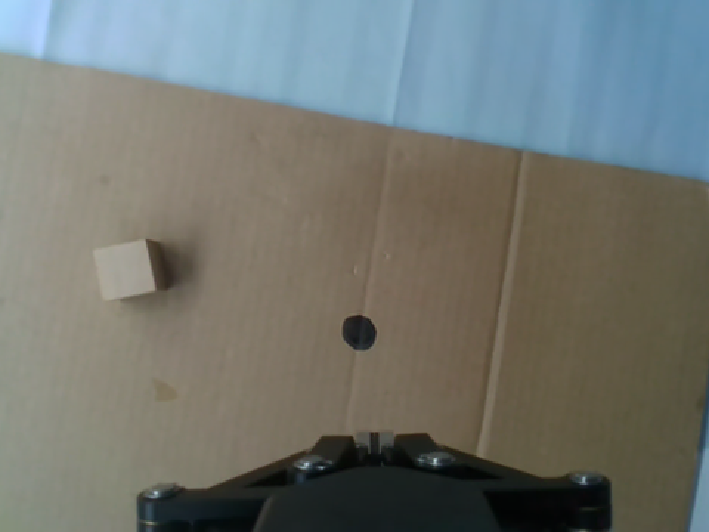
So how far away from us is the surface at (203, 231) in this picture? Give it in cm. 41.9 cm.
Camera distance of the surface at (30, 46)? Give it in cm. 41.9 cm.
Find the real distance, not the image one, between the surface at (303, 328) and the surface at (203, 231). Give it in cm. 8.7 cm.
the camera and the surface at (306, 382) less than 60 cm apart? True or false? True.
